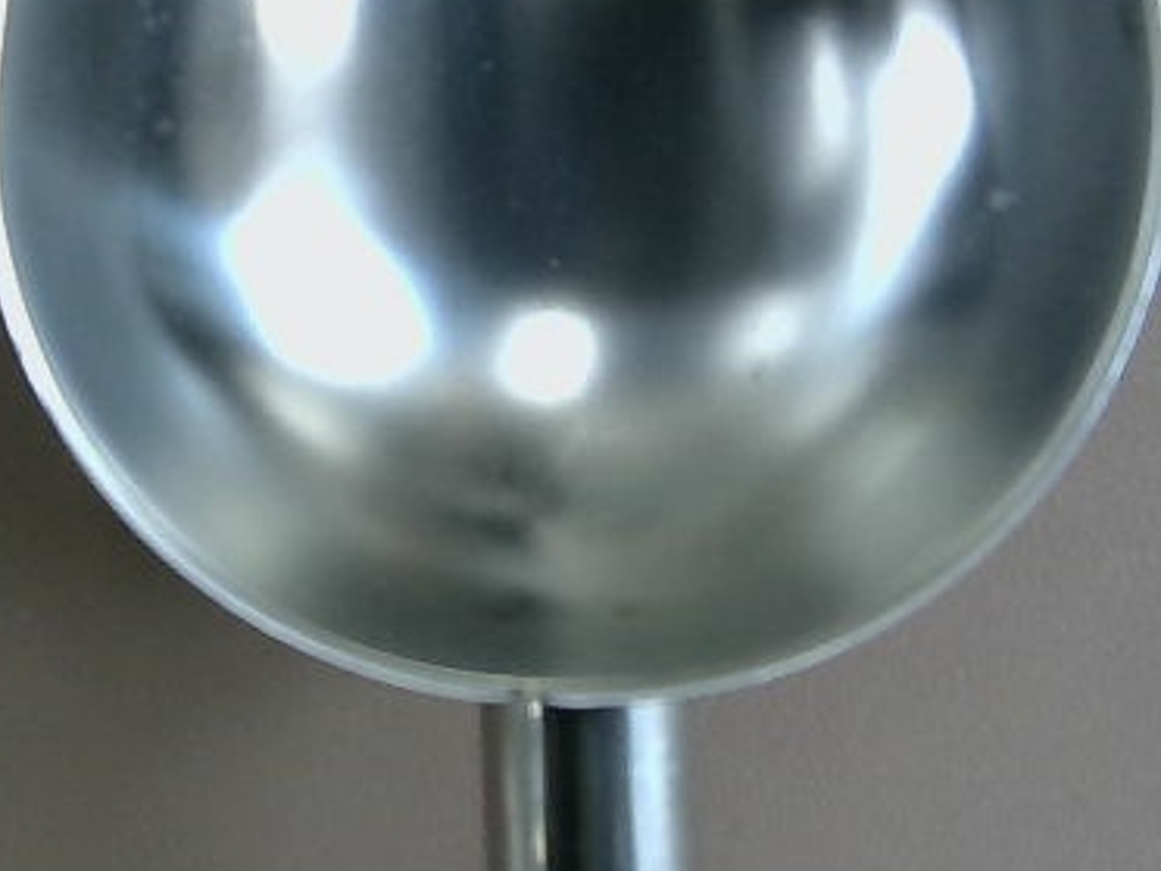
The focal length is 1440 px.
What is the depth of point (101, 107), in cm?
14.0
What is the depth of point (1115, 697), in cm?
16.9
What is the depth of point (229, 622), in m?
0.173
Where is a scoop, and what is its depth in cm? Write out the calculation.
Location: (575, 79)
Endpoints: (4, 305), (1143, 305)
Size in the image = 1143 - 4 = 1139 px
Actual size: about 10.6 cm
Depth = focal length * actual size / size in the image = 1440 * 10.6 / 1139 = 13.4 cm
